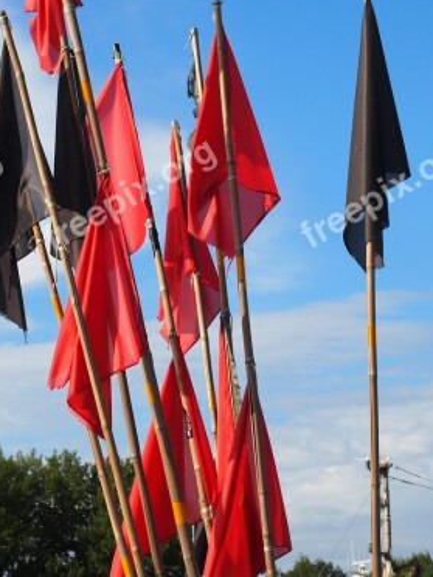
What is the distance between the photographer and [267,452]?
33.2ft

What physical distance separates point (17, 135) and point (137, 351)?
2.16 m

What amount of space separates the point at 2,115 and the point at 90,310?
186cm

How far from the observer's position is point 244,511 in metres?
10.1

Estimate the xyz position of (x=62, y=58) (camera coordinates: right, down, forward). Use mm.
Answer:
(-1238, -1859, 10725)

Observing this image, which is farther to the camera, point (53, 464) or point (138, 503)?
point (53, 464)

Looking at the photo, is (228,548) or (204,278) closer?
(228,548)

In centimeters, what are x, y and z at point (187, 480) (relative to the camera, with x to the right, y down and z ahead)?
(-26, 171, 1199)

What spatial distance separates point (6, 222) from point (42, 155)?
0.71 m

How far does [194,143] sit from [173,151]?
112 centimetres

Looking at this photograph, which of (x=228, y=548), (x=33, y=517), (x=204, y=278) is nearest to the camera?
(x=228, y=548)

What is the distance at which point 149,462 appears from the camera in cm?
1162

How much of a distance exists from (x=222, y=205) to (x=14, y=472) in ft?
127

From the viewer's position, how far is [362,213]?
34.0 feet

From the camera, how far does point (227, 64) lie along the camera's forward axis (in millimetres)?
10539

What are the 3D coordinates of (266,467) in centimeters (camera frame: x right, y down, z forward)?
(37, 133, 1005)

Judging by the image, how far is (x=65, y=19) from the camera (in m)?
10.3

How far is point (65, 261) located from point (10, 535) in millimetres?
36586

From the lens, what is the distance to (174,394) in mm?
11582

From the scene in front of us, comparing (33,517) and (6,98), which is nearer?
(6,98)

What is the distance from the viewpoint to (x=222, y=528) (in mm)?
10089

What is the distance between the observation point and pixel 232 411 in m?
11.0

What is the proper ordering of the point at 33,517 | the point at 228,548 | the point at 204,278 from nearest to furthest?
the point at 228,548
the point at 204,278
the point at 33,517
